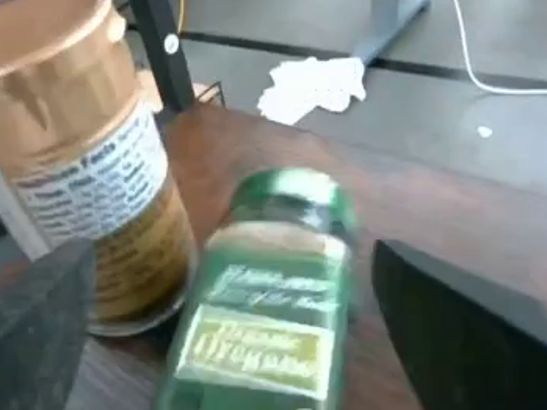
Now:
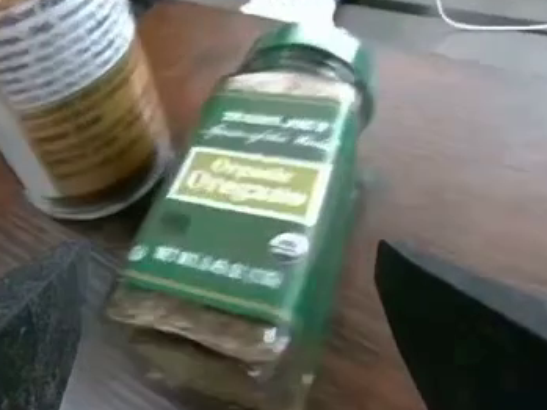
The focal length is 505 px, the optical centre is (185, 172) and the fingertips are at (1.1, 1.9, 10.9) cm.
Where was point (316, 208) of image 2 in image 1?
[325, 378]
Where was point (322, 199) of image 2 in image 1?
[328, 368]
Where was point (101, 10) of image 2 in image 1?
[137, 158]
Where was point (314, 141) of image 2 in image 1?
[313, 302]
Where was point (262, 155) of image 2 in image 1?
[267, 318]
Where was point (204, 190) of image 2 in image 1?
[214, 357]
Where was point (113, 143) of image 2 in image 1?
[145, 271]
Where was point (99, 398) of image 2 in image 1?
out of view
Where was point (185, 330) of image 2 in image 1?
out of view
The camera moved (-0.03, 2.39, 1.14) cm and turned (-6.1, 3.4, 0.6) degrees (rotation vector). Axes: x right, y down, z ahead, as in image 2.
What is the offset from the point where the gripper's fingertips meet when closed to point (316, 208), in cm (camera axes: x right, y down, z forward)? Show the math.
In image 1: (325, 378)
Lens distortion: small
Without the rotation = (325, 378) rotated by (6.1, -3.4, -0.6) degrees = (291, 314)
Disparity in y = 314 − 208 = 106 px
Pixels from centre = 314 − 172 = 142 px
Depth = (focal length × move down − pixels from centre × move ahead) ÷ disparity = (505 × 2.39 − 142 × 1.14) ÷ 106 = (1206.95 − 161.88) ÷ 106 = 1045.07 ÷ 106 = 9.9 cm
Right of the camera = (x − centre x) × depth ÷ focal length = (316 − 185) × 9.9 ÷ 505 = 2.6 cm
Down from the camera = (y − centre y) × depth ÷ focal length = (208 − 172) × 9.9 ÷ 505 = 0.7 cm
Offset = (right, down, depth) − fingertips = (2.6, 0.7, 9.9) − (1.1, 1.9, 10.9) = (1.5, -1.2, -1.0) cm
Between the fingers? maybe
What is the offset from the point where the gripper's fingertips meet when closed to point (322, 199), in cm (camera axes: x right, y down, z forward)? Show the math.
In image 1: (328, 368)
Lens distortion: small
Without the rotation = (328, 368) rotated by (6.1, -3.4, -0.6) degrees = (294, 305)
Disparity in y = 305 − 199 = 106 px
Pixels from centre = 305 − 172 = 133 px
Depth = (focal length × move down − pixels from centre × move ahead) ÷ disparity = (505 × 2.39 − 133 × 1.14) ÷ 106 = (1206.95 − 151.62) ÷ 106 = 1055.33 ÷ 106 = 10.0 cm
Right of the camera = (x − centre x) × depth ÷ focal length = (322 − 185) × 10.0 ÷ 505 = 2.7 cm
Down from the camera = (y − centre y) × depth ÷ focal length = (199 − 172) × 10.0 ÷ 505 = 0.5 cm
Offset = (right, down, depth) − fingertips = (2.7, 0.5, 10.0) − (1.1, 1.9, 10.9) = (1.6, -1.4, -0.9) cm
Between the fingers? maybe
